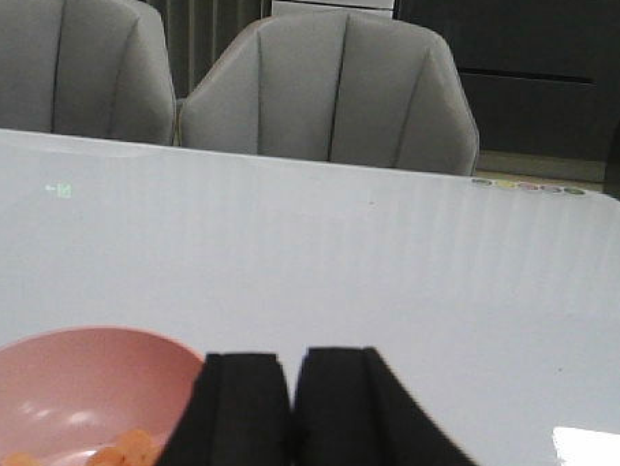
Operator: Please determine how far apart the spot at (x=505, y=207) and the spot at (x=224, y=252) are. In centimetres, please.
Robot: 36.2 cm
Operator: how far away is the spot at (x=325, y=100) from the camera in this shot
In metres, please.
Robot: 1.181 m
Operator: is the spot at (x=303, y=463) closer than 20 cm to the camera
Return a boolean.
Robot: true
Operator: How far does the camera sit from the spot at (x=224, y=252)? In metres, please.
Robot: 0.625 m
